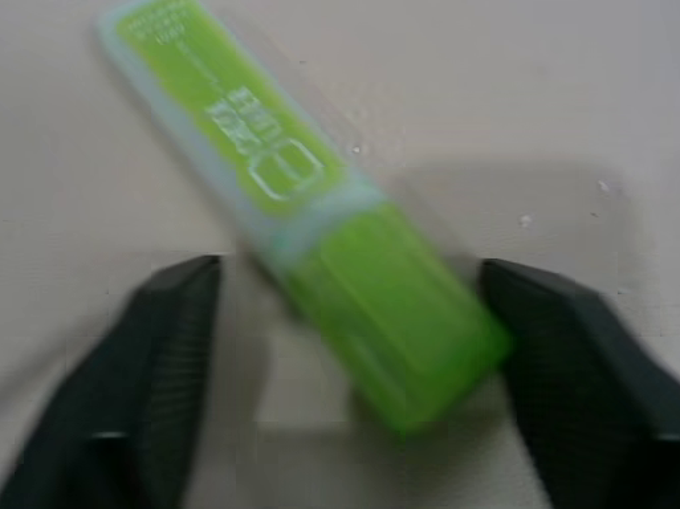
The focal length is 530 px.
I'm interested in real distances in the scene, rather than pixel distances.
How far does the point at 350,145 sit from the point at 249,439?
63 millimetres

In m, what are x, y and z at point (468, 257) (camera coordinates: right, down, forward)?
(0.026, 0.001, 0.109)

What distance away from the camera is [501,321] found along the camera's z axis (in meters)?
0.096

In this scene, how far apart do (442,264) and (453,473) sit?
0.119ft

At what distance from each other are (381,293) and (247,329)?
0.096 ft

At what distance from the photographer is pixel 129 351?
0.069 meters

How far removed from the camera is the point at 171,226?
0.348 feet

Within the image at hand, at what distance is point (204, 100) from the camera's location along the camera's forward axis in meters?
0.102

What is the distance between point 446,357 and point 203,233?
5.4 cm

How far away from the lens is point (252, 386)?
9.6cm

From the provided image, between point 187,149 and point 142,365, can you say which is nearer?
point 142,365

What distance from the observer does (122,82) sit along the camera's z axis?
11.5 centimetres

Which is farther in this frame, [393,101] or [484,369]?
[393,101]

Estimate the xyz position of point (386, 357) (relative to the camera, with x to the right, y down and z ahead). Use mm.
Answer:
(7, 16, 84)

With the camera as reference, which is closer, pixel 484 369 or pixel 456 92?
pixel 484 369

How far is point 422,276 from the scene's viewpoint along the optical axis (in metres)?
0.088

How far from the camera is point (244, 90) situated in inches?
4.04

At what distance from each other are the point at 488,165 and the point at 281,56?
0.175ft

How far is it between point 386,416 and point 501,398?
0.027 meters

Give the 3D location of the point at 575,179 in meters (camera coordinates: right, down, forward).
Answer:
(0.051, -0.016, 0.114)

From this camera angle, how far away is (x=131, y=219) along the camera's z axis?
0.347ft
